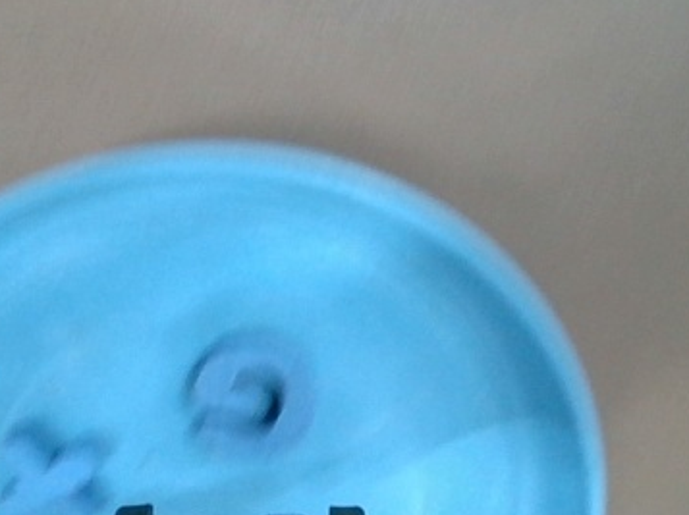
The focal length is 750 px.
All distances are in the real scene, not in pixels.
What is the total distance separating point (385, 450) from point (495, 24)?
0.11 m

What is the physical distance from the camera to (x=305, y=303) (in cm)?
18.7

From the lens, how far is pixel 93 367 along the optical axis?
0.591 feet

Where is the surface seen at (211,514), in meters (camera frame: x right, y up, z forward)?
(-0.035, -0.068, 0.194)

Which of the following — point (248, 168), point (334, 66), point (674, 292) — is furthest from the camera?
point (674, 292)

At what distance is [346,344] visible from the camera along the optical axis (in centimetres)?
19.2

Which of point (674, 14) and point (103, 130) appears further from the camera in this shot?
point (674, 14)

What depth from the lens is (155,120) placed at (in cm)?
17.7

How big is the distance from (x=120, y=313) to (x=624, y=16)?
5.78 inches

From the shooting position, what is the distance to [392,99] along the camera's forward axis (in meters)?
0.19

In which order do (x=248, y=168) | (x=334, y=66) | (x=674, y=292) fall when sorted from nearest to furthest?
(x=248, y=168) < (x=334, y=66) < (x=674, y=292)

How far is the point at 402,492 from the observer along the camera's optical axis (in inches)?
8.00

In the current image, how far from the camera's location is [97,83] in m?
0.17

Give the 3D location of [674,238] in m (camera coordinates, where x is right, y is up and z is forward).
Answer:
(0.091, 0.005, 0.213)

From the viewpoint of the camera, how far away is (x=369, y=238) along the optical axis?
180 mm

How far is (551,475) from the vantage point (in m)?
0.20

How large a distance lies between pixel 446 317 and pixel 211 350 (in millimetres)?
60

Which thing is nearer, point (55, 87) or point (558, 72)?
point (55, 87)

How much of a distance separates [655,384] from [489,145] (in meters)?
0.09

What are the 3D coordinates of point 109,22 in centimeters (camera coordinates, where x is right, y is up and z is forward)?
(-5.5, 5.5, 17.0)

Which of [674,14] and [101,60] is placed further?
[674,14]

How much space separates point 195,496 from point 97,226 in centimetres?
7.6
